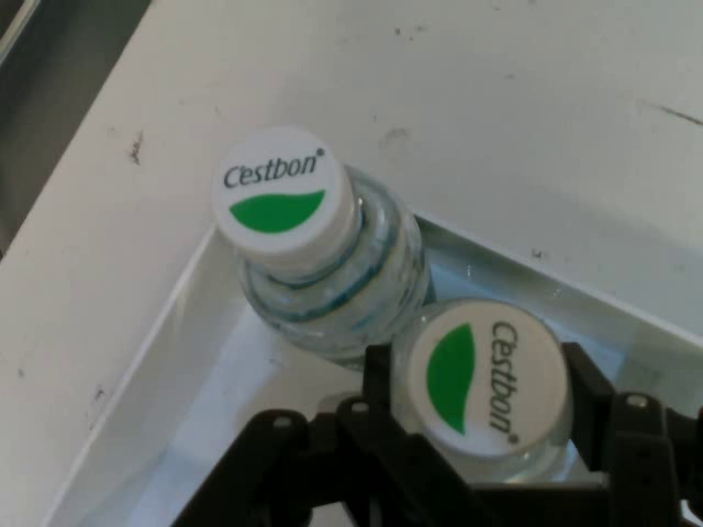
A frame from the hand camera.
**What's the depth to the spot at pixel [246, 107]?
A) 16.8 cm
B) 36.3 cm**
B) 36.3 cm

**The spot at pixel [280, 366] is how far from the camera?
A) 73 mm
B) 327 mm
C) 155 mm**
B) 327 mm

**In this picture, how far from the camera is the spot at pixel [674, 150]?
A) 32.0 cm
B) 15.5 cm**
A) 32.0 cm

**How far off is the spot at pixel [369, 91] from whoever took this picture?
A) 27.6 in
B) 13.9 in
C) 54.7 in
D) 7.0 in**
B) 13.9 in

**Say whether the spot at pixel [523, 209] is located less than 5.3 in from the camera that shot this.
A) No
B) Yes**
A) No

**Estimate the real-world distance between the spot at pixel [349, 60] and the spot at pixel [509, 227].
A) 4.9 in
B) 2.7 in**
A) 4.9 in

